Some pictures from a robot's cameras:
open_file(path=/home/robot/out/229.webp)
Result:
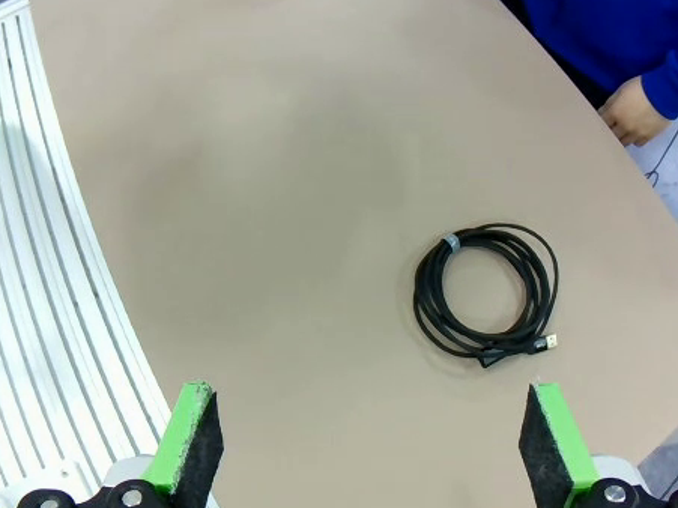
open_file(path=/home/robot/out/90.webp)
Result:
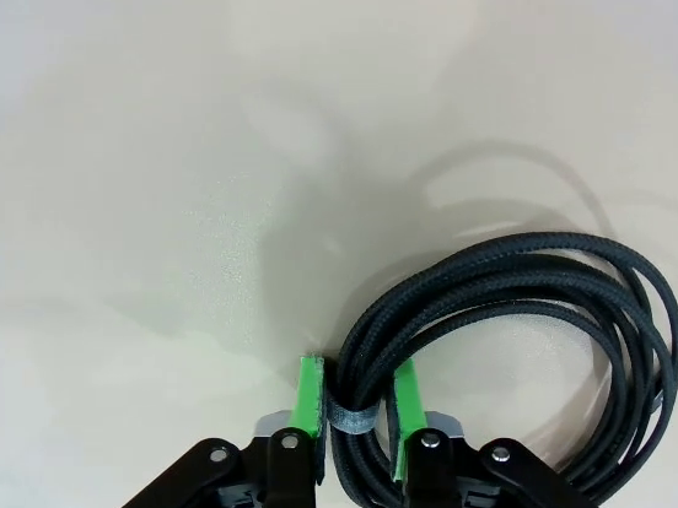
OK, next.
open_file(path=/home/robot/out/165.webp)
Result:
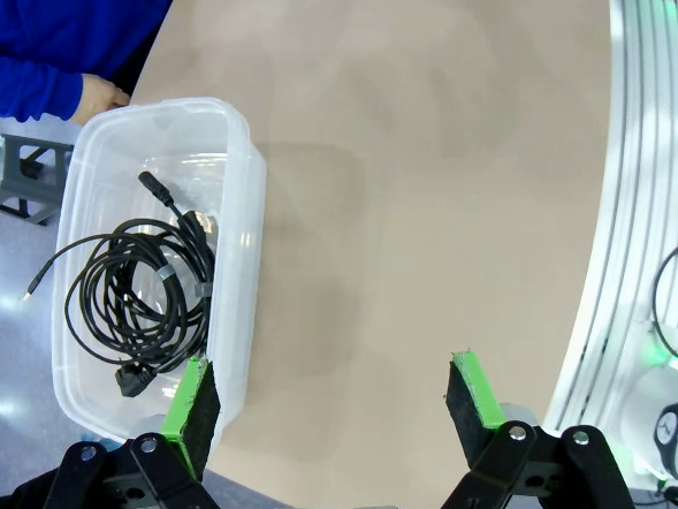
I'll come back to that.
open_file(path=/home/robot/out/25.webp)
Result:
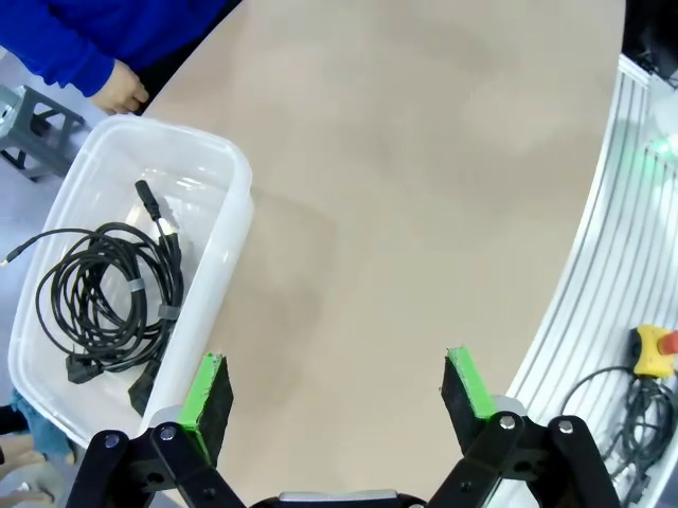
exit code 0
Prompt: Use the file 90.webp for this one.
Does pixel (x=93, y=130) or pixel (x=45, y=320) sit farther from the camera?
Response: pixel (x=45, y=320)

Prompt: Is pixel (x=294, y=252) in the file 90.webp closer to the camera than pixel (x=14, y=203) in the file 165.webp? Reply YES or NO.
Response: YES.

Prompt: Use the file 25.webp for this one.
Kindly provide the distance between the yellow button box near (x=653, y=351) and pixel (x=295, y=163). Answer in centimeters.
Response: 61.7

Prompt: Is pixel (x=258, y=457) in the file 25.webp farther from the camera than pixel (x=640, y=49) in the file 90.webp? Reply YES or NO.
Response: YES.

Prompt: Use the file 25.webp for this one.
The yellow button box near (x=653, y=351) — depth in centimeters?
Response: 45.4

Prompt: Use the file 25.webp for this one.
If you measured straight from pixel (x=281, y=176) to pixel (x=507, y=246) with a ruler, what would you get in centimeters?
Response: 28.0

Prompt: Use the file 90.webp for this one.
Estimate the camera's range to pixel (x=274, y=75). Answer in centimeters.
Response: 11.8

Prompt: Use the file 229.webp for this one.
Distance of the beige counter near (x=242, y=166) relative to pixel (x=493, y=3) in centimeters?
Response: 43.4

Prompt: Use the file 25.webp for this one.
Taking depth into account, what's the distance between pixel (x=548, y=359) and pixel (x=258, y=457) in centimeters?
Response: 44.7

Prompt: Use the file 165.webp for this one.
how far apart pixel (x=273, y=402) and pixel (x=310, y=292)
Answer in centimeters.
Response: 12.7

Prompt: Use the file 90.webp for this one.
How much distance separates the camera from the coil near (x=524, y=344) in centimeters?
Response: 14.5

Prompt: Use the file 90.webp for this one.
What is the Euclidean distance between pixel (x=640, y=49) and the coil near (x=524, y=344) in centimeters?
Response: 10.9

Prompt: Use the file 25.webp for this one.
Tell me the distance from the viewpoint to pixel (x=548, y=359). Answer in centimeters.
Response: 52.7

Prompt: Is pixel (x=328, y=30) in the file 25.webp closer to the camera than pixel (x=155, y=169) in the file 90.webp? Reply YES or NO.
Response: NO.

